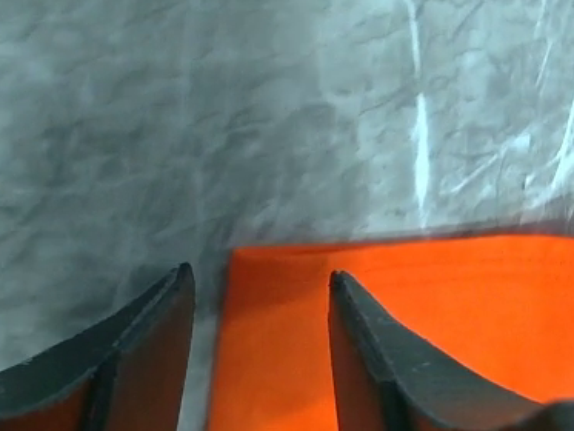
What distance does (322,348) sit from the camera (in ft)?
0.583

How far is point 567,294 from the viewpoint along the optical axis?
210 mm

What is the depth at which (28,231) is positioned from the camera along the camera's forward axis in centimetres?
13.2

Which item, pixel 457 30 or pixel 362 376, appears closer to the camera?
pixel 362 376

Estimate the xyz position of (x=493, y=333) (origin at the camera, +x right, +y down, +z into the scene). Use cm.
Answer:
(6.9, 3.9, 20.1)

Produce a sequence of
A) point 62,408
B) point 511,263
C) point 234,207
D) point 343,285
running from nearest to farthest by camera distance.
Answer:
point 62,408 < point 343,285 < point 234,207 < point 511,263

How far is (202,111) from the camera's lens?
0.461ft

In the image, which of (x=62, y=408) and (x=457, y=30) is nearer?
(x=62, y=408)

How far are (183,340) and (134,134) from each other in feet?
0.158

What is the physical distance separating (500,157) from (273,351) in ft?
0.303

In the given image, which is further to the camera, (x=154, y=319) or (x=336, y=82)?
(x=336, y=82)

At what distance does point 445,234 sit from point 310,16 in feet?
0.271

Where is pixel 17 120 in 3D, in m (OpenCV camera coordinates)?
(-0.056, -0.020, 0.123)

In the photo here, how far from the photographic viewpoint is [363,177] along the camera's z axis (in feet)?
0.550

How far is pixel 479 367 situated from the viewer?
0.658 feet

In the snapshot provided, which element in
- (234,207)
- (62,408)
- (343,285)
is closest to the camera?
(62,408)

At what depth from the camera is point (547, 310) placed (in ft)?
0.682

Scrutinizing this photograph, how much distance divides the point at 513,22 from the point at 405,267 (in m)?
0.078

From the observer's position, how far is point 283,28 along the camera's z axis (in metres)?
0.143

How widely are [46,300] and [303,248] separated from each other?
2.64 inches

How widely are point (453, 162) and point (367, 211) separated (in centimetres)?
3.2

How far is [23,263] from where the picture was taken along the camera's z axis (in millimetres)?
134

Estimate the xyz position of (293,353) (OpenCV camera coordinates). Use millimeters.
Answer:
(2, 40, 174)
